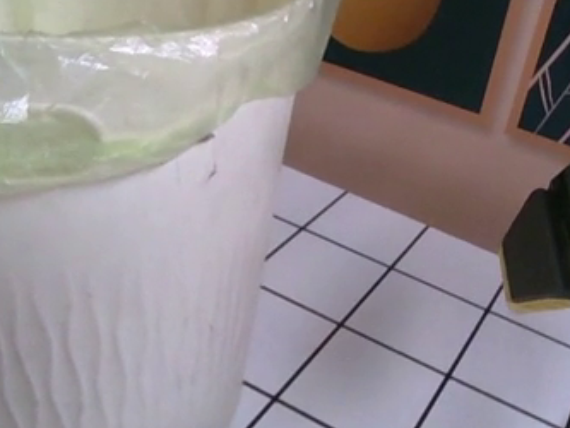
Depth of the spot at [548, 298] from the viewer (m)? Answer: It's 0.304 m away.
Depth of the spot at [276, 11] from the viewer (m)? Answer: It's 0.285 m away.
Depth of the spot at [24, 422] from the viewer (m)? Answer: It's 0.347 m away.
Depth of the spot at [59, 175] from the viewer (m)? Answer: It's 0.259 m away.
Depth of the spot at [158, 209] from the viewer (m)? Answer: It's 0.292 m away.
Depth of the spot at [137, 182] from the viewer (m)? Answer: It's 0.277 m away.
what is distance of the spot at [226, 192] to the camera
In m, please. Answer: Approximately 0.317 m.
